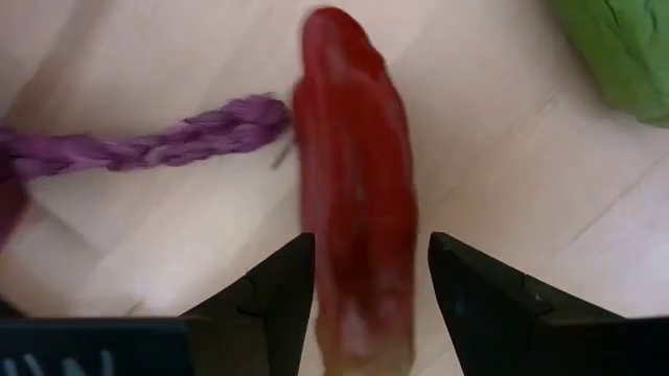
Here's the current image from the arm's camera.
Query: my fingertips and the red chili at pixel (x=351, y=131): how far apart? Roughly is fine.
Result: 4 centimetres
